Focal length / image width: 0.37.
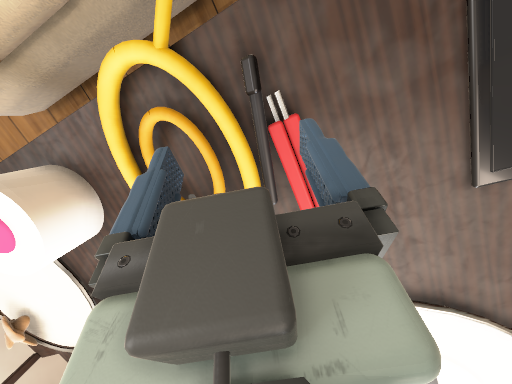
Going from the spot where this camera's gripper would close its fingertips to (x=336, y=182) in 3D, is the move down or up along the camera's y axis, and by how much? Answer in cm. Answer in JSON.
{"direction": "down", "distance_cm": 2.8}

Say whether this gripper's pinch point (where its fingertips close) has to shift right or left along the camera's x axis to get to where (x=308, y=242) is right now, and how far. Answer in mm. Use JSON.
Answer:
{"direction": "right", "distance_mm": 31}

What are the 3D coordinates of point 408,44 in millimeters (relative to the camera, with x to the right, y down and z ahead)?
(177, -172, 236)

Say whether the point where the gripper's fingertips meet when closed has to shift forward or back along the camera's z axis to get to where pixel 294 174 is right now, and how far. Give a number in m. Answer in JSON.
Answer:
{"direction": "forward", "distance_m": 0.137}

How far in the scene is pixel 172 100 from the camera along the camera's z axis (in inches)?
11.41

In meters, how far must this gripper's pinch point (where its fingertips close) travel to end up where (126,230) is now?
0.091

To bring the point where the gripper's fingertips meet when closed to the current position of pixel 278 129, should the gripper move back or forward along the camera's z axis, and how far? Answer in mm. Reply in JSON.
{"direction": "forward", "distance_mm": 118}

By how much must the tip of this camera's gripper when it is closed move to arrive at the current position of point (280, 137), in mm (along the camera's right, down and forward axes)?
(47, -42, 121)

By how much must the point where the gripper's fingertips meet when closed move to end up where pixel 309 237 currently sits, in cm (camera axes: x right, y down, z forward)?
(3.2, 4.8, -8.7)

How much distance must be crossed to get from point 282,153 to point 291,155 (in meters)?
0.013

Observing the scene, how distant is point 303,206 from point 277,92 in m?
0.163

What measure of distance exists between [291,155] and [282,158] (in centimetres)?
1.3

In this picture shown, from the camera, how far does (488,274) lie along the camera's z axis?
1.049 feet

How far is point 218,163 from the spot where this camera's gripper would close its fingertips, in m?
0.144

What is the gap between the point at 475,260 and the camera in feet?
1.032

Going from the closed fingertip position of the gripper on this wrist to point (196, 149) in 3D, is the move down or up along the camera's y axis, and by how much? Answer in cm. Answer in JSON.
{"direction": "up", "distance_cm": 3.2}

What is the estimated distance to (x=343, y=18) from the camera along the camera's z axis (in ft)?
0.772

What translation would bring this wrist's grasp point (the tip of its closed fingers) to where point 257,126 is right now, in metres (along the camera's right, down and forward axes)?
(0.016, -0.056, 0.120)

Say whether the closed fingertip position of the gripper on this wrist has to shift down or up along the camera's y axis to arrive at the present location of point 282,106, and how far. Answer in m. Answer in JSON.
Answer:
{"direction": "up", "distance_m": 0.079}

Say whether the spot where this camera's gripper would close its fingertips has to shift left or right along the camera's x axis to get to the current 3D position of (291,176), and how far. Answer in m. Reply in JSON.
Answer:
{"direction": "right", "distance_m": 0.066}
